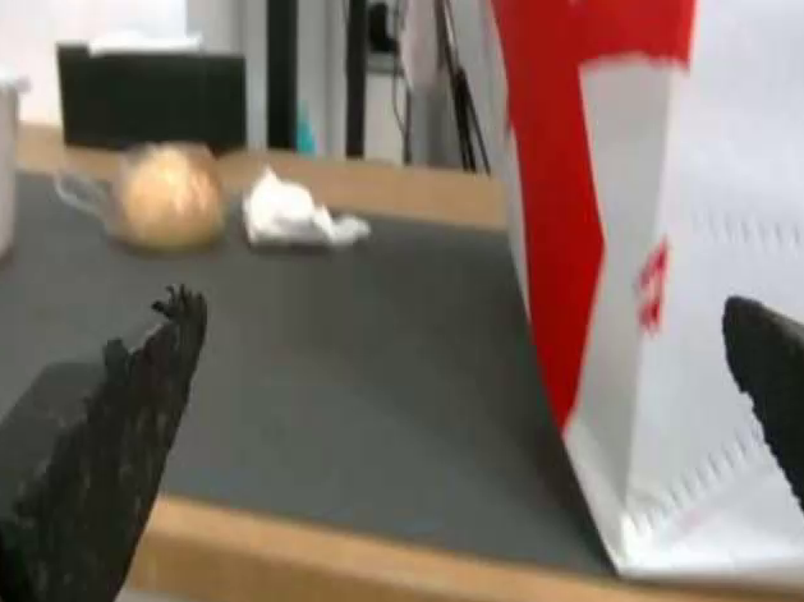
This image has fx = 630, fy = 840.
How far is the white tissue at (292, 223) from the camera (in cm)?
50.5
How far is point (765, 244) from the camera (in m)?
0.190
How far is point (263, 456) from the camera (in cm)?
26.9
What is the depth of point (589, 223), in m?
0.220
